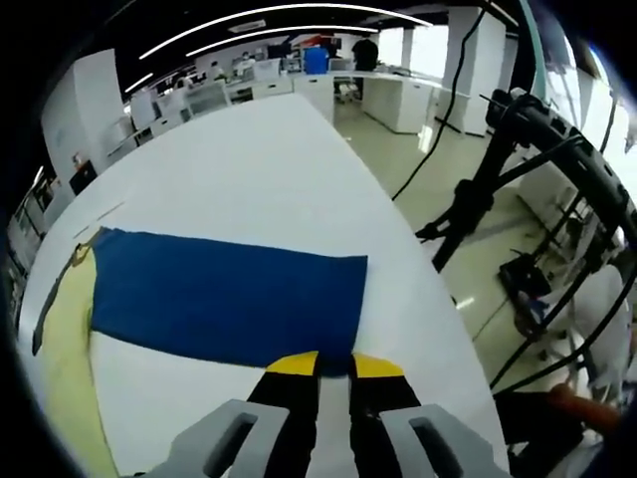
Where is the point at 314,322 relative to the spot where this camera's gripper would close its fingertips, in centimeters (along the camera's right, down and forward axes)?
(-2.2, -0.9, 1.5)

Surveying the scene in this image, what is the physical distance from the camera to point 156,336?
0.129 meters

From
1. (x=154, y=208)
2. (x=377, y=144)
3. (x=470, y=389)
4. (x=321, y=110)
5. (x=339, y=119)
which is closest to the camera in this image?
(x=470, y=389)

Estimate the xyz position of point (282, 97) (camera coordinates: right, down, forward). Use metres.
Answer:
(-0.187, -0.624, 0.641)

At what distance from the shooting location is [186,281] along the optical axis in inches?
6.44

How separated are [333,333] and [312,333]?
0.049ft

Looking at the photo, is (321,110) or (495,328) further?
(321,110)

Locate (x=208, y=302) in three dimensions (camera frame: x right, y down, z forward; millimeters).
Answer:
(-100, 38, 151)

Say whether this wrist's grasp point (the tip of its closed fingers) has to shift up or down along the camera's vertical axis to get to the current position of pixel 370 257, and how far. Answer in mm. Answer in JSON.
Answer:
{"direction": "up", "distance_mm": 54}

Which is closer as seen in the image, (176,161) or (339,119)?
(176,161)

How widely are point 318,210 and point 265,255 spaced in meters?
0.076

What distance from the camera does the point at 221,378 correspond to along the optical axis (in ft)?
0.391

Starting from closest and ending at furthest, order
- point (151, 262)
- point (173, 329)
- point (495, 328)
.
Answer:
point (173, 329)
point (151, 262)
point (495, 328)

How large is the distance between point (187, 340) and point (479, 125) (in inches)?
175.79

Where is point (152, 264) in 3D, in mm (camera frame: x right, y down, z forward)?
(-198, 9, 175)

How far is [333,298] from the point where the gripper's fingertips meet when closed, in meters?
0.036

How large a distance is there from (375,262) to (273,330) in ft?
0.325

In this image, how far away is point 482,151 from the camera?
7.291 feet

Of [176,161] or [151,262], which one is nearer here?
[151,262]

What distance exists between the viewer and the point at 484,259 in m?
1.170

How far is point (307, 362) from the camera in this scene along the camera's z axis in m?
0.093

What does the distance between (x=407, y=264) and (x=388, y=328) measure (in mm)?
60

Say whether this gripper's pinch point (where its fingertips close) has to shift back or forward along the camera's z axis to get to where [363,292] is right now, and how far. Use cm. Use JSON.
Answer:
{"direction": "forward", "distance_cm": 2.8}

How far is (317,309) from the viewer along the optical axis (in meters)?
0.148

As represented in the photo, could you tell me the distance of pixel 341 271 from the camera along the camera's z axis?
166mm

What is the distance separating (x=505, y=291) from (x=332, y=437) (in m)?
1.472

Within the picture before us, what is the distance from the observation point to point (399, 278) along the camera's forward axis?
0.166 metres
